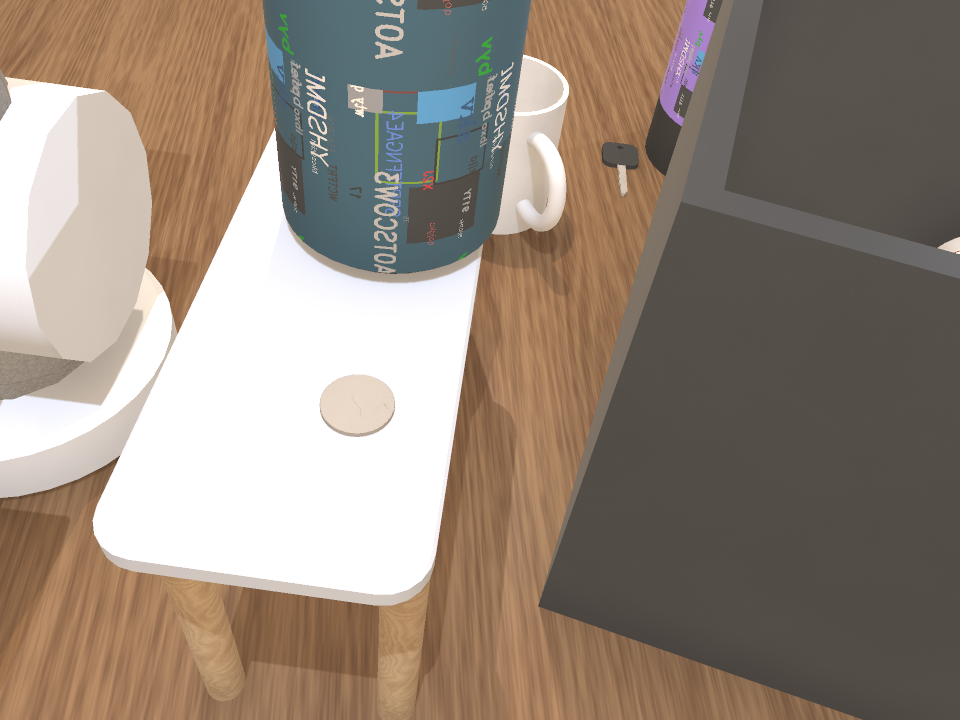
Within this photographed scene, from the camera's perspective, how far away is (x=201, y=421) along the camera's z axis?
0.22 meters

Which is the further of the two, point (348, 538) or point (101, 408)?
point (101, 408)

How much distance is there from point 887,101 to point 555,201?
18.6 centimetres

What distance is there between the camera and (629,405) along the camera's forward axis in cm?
25.1

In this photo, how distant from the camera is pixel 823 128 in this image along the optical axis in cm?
47.3

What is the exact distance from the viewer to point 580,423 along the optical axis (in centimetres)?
42.8

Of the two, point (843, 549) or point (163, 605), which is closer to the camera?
point (843, 549)

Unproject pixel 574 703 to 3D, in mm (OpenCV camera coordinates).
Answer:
(38, 138, 335)

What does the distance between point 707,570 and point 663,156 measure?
0.35 meters

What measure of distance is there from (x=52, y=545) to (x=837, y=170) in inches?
17.92

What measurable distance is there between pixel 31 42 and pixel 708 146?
1.901 ft

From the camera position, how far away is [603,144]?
589mm

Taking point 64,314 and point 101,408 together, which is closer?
point 64,314

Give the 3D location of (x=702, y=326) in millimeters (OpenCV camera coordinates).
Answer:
(59, -9, 220)

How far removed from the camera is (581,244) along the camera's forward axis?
521mm

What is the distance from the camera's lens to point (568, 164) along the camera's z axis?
1.886ft

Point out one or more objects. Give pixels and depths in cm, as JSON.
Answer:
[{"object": "coin", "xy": [357, 405], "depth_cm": 22.9}]

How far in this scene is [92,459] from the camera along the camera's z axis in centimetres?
37.2
